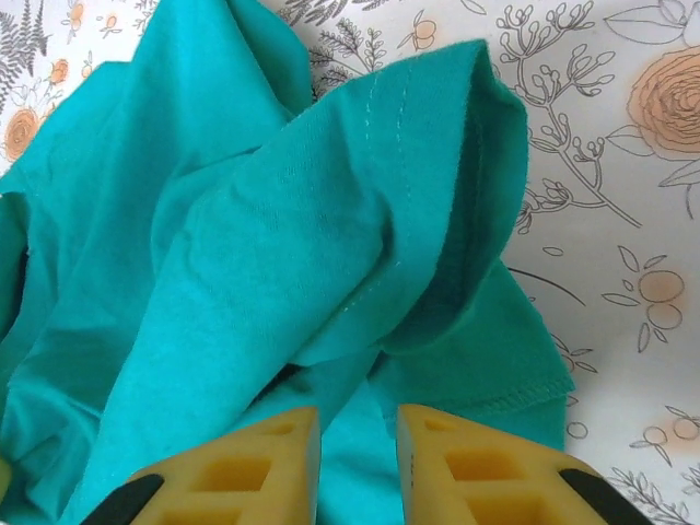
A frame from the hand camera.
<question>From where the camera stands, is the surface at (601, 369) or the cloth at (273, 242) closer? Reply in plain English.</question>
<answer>The nearer one is the cloth at (273, 242).</answer>
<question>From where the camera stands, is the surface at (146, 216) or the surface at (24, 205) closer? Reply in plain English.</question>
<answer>The nearer one is the surface at (146, 216).</answer>
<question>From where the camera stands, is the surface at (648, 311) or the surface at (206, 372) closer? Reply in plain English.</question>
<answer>The nearer one is the surface at (206, 372).</answer>
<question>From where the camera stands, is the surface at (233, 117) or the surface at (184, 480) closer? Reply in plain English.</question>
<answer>The nearer one is the surface at (184, 480).</answer>
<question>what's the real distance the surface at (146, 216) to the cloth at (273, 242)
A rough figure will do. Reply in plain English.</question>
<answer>Estimated: 12 centimetres.</answer>
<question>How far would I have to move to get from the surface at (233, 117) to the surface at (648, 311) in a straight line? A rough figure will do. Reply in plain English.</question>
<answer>Roughly 17 centimetres.</answer>
